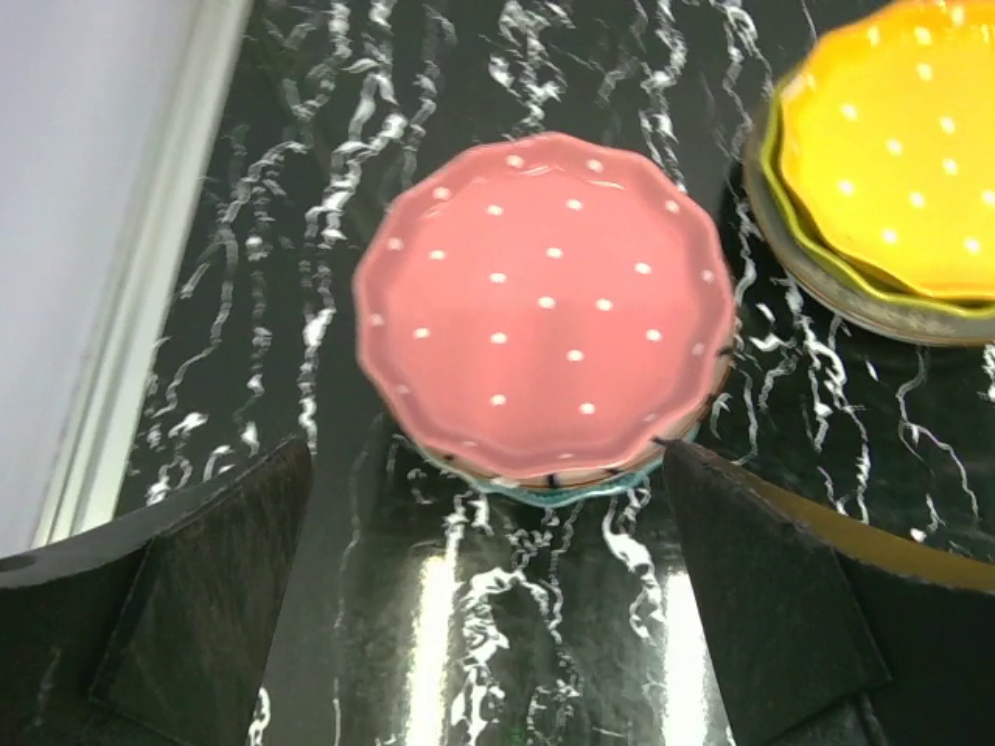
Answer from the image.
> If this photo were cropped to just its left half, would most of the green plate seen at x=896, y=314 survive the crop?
no
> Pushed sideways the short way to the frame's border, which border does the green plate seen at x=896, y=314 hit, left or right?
right
